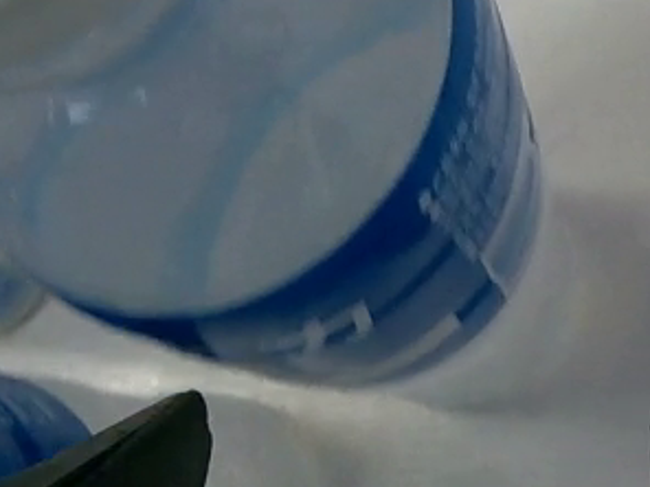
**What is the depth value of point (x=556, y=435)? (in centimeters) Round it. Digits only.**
22

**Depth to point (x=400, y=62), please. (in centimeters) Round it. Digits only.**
8

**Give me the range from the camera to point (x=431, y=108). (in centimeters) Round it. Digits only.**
8

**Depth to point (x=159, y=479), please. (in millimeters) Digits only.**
130

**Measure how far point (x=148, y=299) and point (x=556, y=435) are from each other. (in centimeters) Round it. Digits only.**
16

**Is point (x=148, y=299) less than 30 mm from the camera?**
Nope

